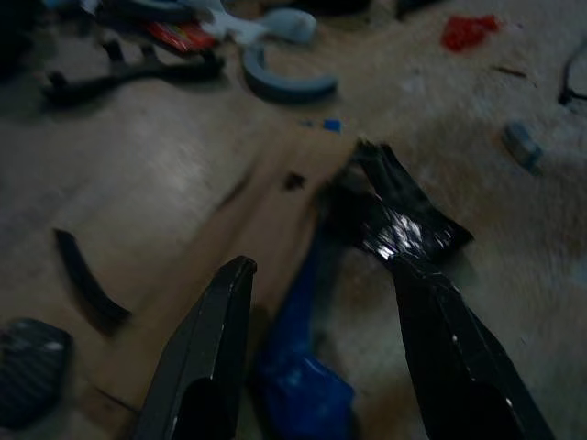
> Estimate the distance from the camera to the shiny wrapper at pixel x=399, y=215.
about 17.3 cm
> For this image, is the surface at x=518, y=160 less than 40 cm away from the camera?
yes
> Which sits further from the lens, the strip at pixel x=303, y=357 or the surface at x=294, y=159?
the surface at x=294, y=159
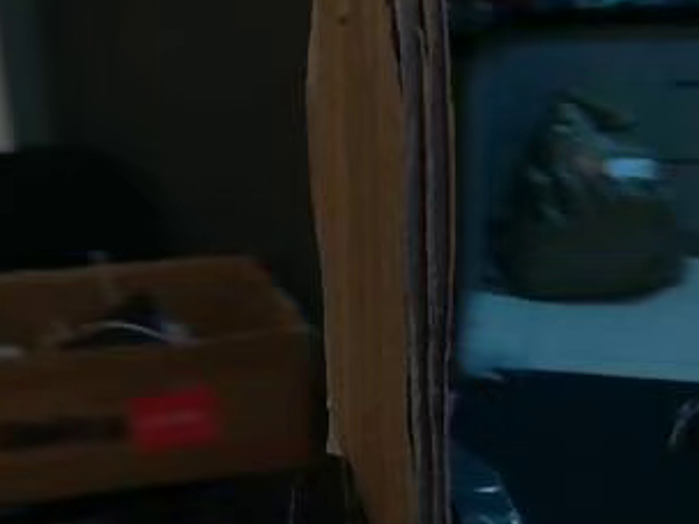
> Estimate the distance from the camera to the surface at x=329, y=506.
about 8.1 cm
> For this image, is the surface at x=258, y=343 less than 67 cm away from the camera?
no
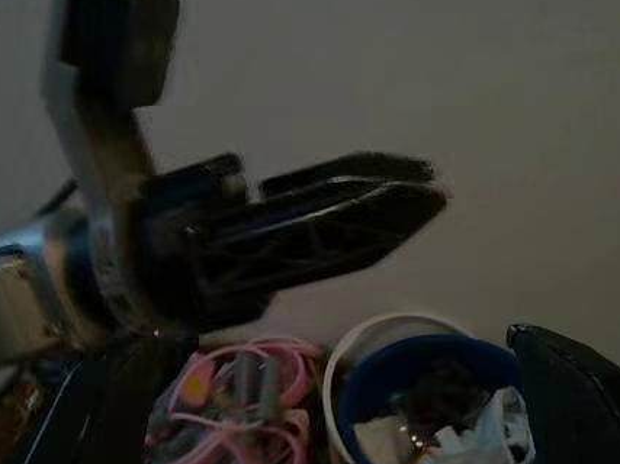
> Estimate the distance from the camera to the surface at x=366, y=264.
about 16.3 cm
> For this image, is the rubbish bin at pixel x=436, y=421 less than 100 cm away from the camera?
yes
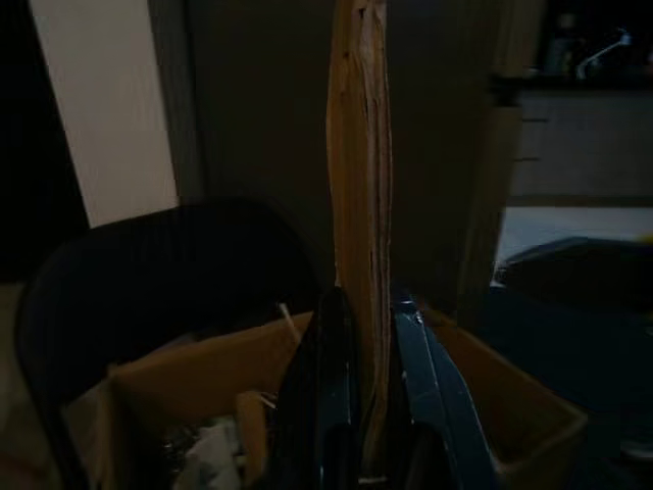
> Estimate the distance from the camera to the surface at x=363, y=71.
about 7.4 cm
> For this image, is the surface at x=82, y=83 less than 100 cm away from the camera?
yes
